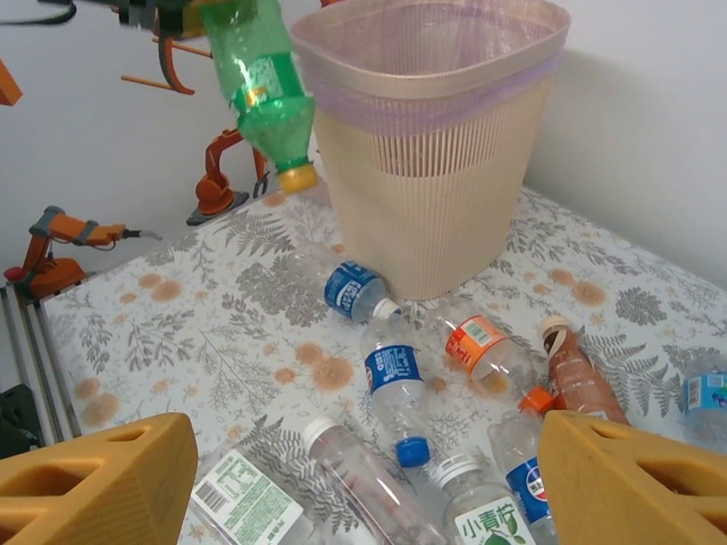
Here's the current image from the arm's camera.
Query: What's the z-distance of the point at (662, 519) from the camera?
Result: 5.7 cm
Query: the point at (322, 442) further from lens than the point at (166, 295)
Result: no
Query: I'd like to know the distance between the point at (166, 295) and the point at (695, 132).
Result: 72.2 cm
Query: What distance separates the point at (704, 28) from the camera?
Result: 49.5 cm
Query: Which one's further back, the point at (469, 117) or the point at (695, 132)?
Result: the point at (695, 132)
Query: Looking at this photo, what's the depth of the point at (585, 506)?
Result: 7.6 cm
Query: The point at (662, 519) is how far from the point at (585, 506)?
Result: 2.1 cm
